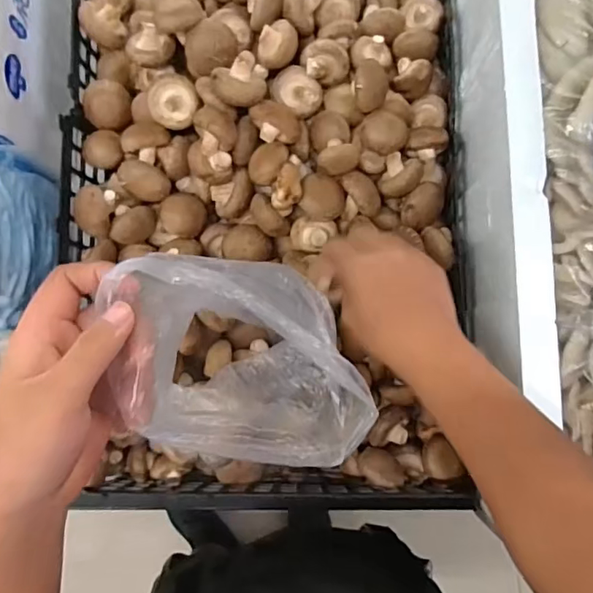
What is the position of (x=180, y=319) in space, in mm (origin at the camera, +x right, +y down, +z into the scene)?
(-75, 15, 331)

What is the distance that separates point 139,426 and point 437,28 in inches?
20.37

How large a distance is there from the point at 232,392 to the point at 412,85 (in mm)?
357

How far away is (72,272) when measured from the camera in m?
0.292

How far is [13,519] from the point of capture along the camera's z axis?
0.256 meters

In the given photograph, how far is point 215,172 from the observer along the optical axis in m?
0.522

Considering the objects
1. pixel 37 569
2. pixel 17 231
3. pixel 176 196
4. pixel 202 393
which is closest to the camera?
pixel 37 569

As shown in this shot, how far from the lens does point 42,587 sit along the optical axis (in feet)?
0.929

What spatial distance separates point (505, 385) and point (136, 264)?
0.258 m

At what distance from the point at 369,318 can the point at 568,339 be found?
17.6 centimetres

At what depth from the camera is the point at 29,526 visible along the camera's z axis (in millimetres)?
261

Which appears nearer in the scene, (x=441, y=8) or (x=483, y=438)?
(x=483, y=438)

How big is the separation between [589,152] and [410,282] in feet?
0.634

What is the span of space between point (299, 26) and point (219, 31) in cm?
8.1

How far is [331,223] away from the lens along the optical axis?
530 mm

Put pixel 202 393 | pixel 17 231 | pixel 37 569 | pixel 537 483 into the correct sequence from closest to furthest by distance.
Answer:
1. pixel 37 569
2. pixel 537 483
3. pixel 202 393
4. pixel 17 231

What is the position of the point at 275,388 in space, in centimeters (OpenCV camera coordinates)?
(-1.7, 7.4, 41.4)

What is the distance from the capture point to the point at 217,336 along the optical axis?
485 millimetres

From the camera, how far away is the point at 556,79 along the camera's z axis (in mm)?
451

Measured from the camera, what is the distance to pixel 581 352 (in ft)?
1.370

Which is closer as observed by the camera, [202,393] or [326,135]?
[202,393]

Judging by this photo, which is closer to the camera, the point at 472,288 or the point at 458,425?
the point at 458,425

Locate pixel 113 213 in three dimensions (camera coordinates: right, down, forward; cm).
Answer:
(-18.4, -8.3, 51.8)
